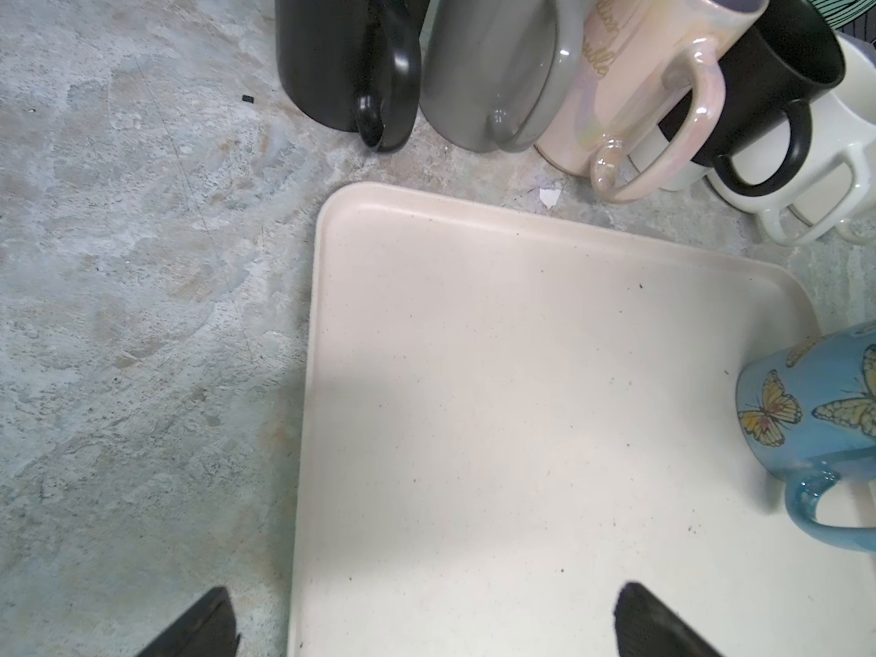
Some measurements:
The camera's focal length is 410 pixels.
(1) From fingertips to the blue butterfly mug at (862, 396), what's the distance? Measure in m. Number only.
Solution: 0.261
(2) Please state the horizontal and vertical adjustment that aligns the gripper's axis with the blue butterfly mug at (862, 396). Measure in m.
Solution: right by 0.229, then down by 0.024
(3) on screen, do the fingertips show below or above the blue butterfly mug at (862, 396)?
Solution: below
